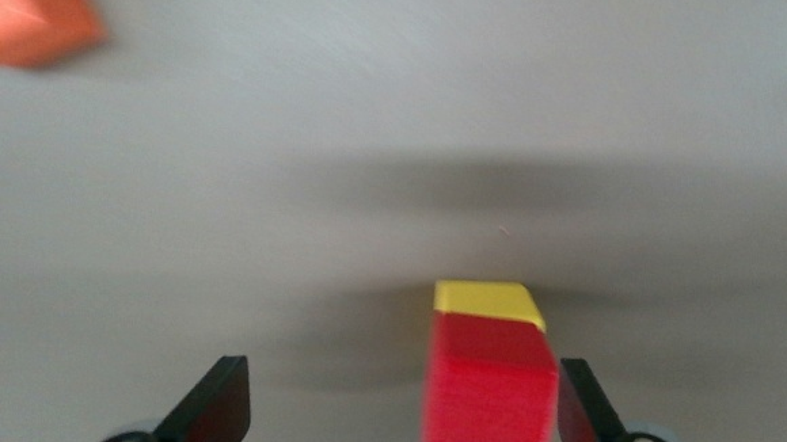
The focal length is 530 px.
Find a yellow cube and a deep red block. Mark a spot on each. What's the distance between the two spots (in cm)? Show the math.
Yellow cube: pixel (487, 303), depth ≈ 27.4 cm
Deep red block: pixel (491, 399), depth ≈ 20.8 cm
Difference across the image ≈ 2.2 cm
Depth difference = 27.4 - 20.8 = 6.6 cm
Total distance = sqrt(difference across the image^2 + depth difference^2) = sqrt(2.2^2 + 6.6^2) = 7.0 cm
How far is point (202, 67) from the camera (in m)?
0.279
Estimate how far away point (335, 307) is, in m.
0.302
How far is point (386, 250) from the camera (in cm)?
29.7
